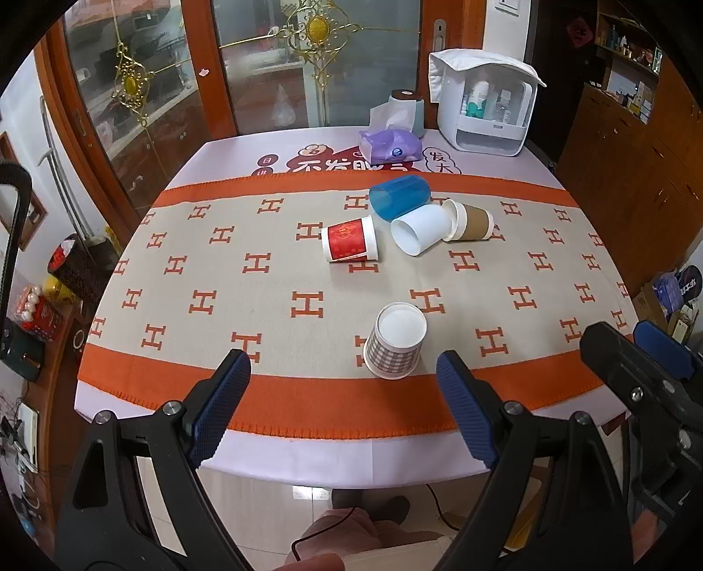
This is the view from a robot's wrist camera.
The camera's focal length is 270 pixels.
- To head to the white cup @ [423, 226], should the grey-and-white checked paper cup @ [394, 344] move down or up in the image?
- up
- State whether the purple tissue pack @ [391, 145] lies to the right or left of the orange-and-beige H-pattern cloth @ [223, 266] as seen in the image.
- right
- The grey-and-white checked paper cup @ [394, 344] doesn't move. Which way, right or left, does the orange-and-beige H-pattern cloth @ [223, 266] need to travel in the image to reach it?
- right
